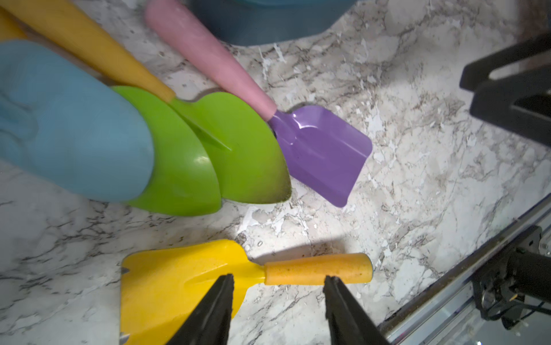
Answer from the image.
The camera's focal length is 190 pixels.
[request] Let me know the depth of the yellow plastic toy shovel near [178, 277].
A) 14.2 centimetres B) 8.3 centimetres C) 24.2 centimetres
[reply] A
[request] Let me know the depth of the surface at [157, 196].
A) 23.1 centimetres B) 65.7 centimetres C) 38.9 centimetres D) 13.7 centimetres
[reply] D
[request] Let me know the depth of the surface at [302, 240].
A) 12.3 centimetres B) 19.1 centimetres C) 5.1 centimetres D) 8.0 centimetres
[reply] B
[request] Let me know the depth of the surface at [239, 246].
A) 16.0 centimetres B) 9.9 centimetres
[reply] A
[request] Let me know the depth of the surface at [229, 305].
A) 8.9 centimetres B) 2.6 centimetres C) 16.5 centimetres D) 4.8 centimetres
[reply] A
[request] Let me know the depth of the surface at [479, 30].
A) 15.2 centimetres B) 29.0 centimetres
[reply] B
